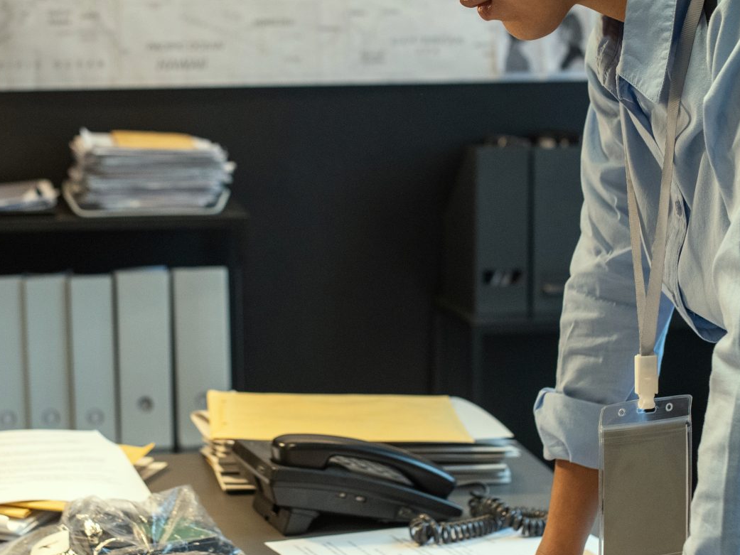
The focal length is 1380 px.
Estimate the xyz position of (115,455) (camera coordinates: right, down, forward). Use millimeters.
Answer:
(-278, 194, 1501)

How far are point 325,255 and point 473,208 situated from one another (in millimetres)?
448

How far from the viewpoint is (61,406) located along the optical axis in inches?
115

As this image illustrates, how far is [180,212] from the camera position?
9.58 ft

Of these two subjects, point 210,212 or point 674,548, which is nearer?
point 674,548

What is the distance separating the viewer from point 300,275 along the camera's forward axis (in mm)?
3339

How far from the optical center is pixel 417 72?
10.7ft

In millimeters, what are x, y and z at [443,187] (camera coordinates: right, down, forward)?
(177, -220, 3345)

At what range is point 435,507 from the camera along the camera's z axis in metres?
1.37

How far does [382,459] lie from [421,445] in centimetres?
13

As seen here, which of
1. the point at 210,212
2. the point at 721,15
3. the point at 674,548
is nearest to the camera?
the point at 721,15

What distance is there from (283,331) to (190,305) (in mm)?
446

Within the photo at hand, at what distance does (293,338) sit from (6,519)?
6.73 feet

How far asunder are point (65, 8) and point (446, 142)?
0.95 metres

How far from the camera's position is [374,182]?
131 inches

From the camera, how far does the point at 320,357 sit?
11.1 ft

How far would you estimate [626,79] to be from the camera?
39.2 inches

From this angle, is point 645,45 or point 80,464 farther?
point 80,464

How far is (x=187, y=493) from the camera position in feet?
4.50

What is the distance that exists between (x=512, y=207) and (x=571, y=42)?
0.54 meters

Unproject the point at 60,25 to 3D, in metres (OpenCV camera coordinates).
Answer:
(-0.71, -0.58, 3.13)

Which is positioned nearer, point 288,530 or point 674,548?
point 674,548

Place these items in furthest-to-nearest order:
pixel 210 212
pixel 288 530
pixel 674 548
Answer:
pixel 210 212, pixel 288 530, pixel 674 548
